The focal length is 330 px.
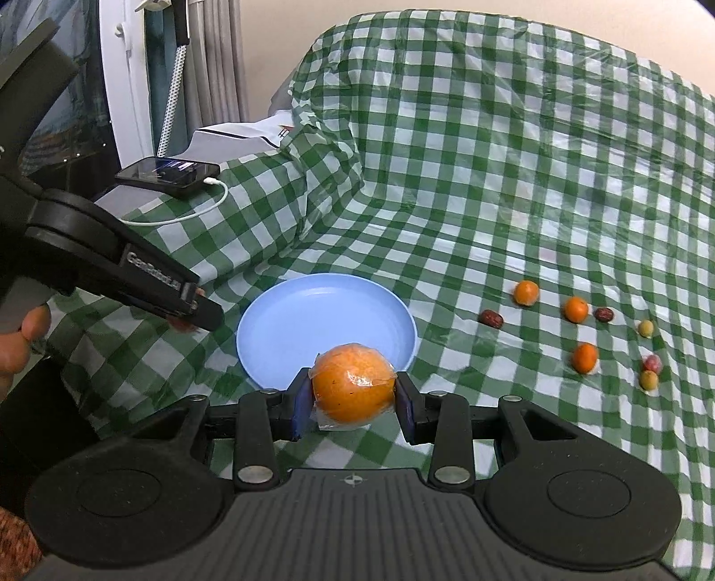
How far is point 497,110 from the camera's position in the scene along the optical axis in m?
0.508

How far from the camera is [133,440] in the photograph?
0.197 ft

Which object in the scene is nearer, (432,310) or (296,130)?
(432,310)

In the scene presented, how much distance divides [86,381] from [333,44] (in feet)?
2.443

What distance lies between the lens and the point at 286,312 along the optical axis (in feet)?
1.327

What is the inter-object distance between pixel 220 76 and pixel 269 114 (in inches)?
10.21

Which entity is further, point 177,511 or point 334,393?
point 334,393

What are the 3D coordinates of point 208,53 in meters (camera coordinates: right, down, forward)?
(-0.419, -0.696, 0.695)

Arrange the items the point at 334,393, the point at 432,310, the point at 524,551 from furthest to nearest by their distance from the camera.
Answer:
the point at 432,310 → the point at 334,393 → the point at 524,551

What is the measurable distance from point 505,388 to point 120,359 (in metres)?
0.389

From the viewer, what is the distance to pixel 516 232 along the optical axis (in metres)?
0.547

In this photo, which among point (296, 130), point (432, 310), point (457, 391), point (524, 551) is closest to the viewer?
point (524, 551)

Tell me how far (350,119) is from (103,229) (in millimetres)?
630

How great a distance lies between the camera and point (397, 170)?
614 millimetres

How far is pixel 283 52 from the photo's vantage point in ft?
2.588

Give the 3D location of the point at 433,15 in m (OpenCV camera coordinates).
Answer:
(0.156, -0.566, 0.479)

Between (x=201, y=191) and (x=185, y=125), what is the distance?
0.567 m

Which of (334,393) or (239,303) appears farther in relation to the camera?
(239,303)

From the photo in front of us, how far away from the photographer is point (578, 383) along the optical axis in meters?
0.324

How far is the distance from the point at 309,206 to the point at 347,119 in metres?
0.243

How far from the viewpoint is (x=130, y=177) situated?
357 millimetres

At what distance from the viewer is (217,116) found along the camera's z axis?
0.832 metres

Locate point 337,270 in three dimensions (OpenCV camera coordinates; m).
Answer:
(-0.026, -0.040, 0.475)
